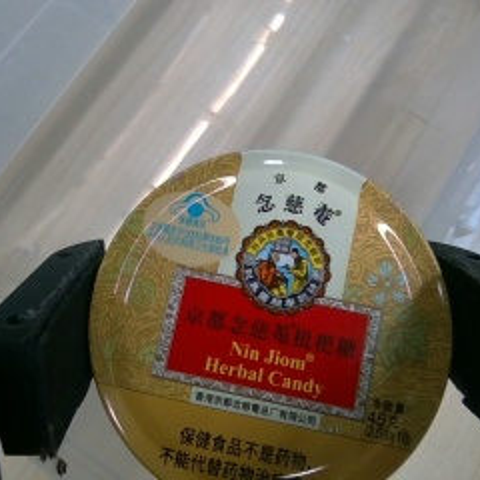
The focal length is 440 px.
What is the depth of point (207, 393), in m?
0.076
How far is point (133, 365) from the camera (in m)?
0.077
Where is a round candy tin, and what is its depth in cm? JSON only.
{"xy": [273, 315], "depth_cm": 7.6}
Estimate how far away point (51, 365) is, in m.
0.069
